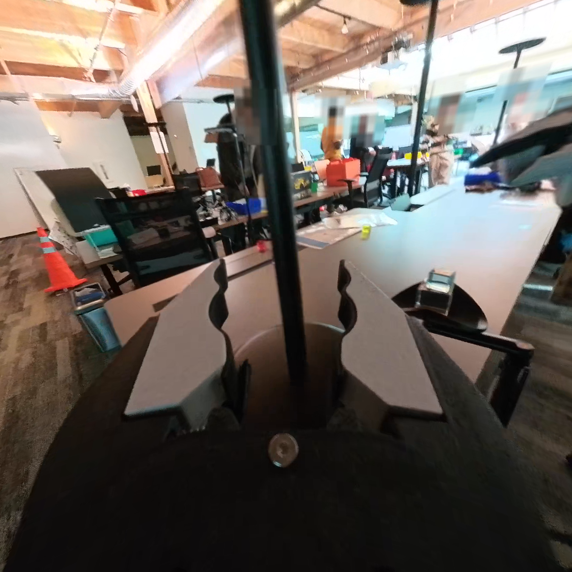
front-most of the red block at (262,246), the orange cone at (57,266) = red block
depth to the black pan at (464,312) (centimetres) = 33.0
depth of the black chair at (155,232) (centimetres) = 135.5
